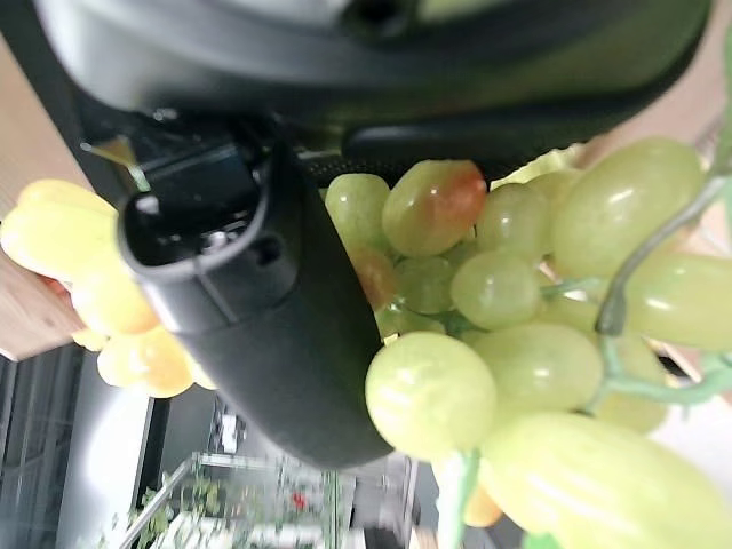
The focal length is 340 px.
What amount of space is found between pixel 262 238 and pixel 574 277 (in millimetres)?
69

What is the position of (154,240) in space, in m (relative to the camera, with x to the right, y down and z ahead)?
(-0.034, -0.007, 0.056)

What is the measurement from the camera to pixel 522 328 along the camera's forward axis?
2.91 inches

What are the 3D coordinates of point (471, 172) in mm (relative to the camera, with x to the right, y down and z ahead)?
(26, -28, 84)

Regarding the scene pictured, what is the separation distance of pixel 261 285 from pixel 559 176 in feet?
0.25

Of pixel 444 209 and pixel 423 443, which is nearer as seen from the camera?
pixel 423 443

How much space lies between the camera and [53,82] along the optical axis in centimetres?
15.8

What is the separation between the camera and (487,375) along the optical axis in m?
0.06

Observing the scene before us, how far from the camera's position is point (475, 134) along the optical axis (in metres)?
0.06

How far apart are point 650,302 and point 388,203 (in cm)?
6.1

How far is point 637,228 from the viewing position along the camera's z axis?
0.07m

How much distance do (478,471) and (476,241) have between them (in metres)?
0.05

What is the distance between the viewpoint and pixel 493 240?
3.46 inches

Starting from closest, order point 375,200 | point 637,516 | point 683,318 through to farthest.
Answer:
point 637,516 → point 683,318 → point 375,200

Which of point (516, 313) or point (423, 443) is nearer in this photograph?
point (423, 443)

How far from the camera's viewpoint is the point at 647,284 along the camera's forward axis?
7.1 centimetres

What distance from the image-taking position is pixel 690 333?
0.07 metres

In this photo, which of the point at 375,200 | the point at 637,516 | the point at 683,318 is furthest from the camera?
the point at 375,200

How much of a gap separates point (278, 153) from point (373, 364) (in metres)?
0.04

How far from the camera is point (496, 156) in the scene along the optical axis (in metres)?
0.07

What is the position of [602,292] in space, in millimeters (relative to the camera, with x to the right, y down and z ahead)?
(52, 1, 75)

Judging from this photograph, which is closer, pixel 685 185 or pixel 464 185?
pixel 685 185

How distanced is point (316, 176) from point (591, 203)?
0.07m
